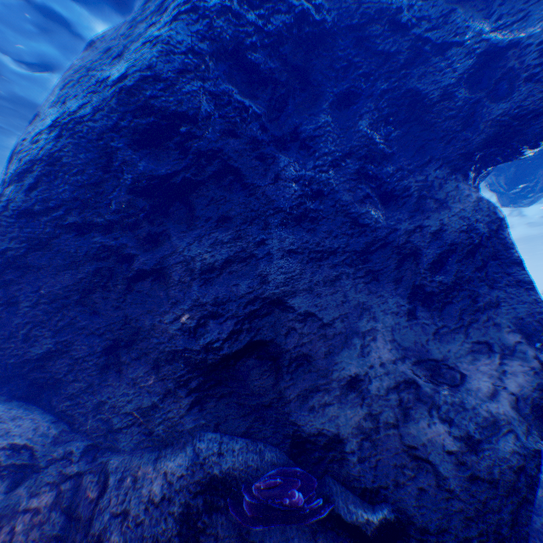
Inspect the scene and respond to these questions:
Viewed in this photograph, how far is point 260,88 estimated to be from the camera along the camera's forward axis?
443 cm

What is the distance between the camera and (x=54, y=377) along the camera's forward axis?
13.2ft

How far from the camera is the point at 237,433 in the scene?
3570mm

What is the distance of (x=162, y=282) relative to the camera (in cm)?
407

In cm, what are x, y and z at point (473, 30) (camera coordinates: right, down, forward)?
(329, -391, 442)

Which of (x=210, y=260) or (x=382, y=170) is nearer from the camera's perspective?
(x=210, y=260)

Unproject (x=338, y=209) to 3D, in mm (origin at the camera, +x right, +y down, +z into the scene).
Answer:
(1123, -1037, 4578)

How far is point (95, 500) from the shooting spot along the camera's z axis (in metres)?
3.12

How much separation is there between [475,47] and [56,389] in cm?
848

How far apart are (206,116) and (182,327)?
314cm

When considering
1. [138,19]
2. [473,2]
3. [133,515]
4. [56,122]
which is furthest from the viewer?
[473,2]

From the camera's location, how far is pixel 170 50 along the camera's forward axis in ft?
12.6

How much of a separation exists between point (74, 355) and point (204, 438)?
232 centimetres

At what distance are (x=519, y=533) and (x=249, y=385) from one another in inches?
118

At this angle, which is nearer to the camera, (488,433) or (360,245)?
(488,433)

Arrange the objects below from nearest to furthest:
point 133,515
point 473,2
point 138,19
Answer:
point 133,515
point 138,19
point 473,2

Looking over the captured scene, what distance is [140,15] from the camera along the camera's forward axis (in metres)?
4.37

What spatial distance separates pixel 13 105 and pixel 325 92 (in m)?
10.2

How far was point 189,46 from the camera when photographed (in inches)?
155

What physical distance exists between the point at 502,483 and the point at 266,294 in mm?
3151

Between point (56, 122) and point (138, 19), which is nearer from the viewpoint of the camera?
point (56, 122)

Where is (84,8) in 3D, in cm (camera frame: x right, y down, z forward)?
(-421, -591, 611)

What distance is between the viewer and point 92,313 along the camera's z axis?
4.04 meters
